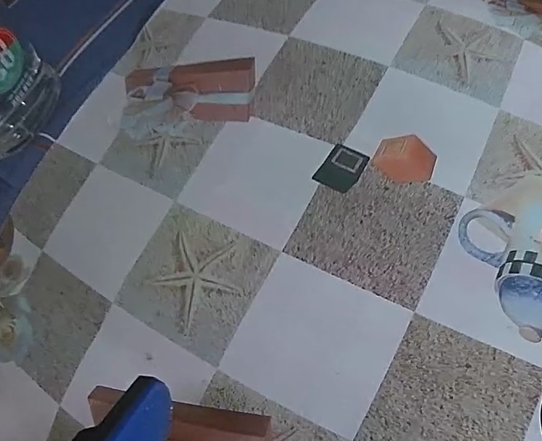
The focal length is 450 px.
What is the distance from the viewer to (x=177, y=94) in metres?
0.262

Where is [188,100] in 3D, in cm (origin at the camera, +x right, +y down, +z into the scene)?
(-5.1, -7.1, 25.8)

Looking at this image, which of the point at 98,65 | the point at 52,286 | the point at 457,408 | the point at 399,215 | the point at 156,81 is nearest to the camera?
the point at 457,408

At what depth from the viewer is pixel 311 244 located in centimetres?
20.3

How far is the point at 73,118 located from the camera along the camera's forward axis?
27.8cm

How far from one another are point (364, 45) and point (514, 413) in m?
0.210

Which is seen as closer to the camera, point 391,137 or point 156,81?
point 391,137

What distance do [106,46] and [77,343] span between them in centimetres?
21.8

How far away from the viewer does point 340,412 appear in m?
0.168

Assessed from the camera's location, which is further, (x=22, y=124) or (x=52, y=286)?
(x=22, y=124)

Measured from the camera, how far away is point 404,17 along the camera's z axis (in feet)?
0.814

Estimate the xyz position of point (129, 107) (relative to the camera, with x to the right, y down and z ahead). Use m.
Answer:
(-0.092, -0.071, 0.269)

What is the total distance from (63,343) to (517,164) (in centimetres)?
24.8

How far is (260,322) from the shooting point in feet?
0.630

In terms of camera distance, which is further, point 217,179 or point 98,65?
point 98,65

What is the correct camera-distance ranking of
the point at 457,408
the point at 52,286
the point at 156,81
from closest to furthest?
the point at 457,408 < the point at 52,286 < the point at 156,81

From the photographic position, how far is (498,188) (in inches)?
7.62

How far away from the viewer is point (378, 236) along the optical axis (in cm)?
19.7

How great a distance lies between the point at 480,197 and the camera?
193 millimetres

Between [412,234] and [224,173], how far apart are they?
0.326 feet

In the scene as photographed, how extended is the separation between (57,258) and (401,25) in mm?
241

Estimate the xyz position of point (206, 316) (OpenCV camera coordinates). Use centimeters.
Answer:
(-3.0, 4.3, 19.8)

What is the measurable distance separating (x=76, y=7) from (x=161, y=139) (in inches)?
8.51
